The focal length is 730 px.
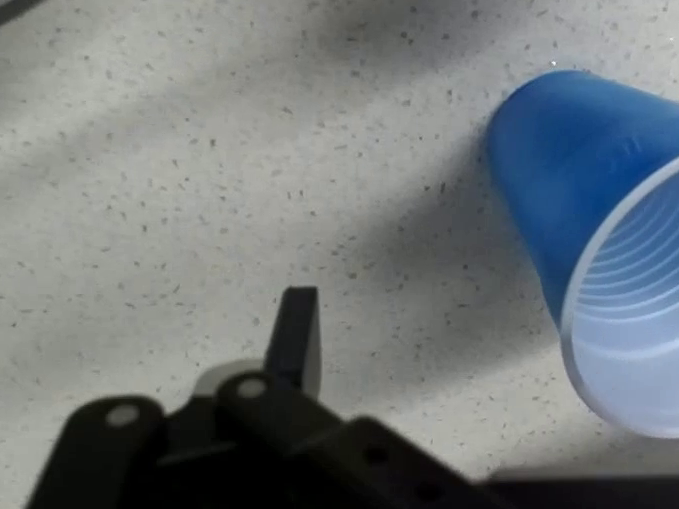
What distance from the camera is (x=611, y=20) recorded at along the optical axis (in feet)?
0.864

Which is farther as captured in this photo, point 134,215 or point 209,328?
point 209,328

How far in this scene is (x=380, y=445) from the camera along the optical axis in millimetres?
92

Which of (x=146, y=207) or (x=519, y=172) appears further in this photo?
(x=146, y=207)

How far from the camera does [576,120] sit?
0.714 feet

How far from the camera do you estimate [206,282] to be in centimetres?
30.0

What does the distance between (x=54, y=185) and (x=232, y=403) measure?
0.191 metres

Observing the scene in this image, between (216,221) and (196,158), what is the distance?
0.089ft

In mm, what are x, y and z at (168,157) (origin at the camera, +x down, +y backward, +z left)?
(-36, -272, 63)

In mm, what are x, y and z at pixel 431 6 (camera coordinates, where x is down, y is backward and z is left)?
(-88, -254, -33)

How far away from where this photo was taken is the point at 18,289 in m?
0.292

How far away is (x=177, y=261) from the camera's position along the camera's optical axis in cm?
29.4

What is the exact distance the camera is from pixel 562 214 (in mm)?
192

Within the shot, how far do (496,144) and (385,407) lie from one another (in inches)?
5.57

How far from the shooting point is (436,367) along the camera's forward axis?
0.337 meters

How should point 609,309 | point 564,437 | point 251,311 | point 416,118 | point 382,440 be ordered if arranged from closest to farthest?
point 382,440, point 609,309, point 416,118, point 251,311, point 564,437

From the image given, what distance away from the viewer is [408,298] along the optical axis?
31.6 cm

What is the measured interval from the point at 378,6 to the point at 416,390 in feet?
0.581

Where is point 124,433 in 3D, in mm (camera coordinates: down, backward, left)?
(25, -104, 30)

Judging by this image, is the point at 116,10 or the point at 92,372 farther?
the point at 92,372

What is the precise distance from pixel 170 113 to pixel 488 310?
160 mm

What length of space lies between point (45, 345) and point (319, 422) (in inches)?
9.26

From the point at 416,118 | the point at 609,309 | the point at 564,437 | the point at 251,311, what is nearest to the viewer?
the point at 609,309
